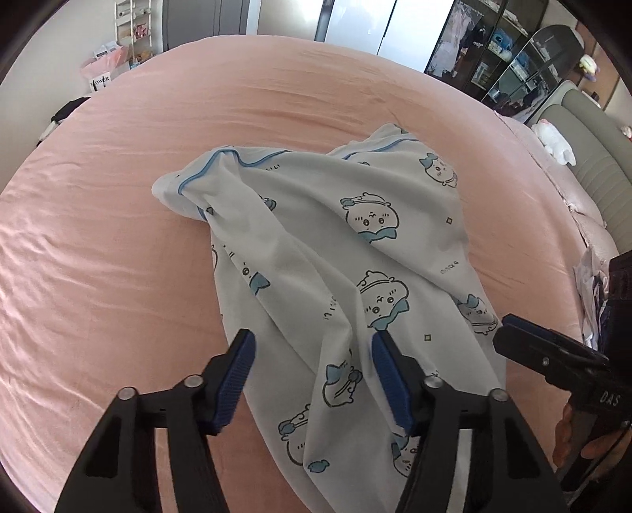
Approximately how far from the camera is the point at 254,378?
0.366 ft

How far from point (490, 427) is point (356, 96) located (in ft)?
1.485

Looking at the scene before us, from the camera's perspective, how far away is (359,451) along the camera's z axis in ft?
0.321

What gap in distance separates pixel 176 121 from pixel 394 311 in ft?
1.025

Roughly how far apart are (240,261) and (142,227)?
0.098 meters

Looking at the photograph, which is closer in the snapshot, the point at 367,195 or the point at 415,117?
the point at 367,195

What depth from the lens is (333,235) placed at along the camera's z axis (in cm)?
15.0

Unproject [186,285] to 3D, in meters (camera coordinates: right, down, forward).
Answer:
(-0.079, 0.009, 0.141)

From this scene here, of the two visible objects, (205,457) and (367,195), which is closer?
(205,457)

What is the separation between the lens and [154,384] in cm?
10.9

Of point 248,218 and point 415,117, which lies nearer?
point 248,218

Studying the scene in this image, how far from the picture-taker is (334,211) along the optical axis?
150 mm

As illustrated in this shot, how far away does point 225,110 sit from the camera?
0.247m

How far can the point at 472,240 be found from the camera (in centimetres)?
21.7

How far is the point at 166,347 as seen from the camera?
4.76 inches

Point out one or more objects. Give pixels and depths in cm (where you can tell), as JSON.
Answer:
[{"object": "white soft toy", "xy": [553, 142]}, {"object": "grey headboard", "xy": [593, 158]}, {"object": "pink bed sheet", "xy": [119, 257], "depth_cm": 13.9}]

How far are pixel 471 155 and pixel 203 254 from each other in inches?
17.19

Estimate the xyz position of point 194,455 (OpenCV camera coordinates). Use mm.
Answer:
(-29, 45, 42)
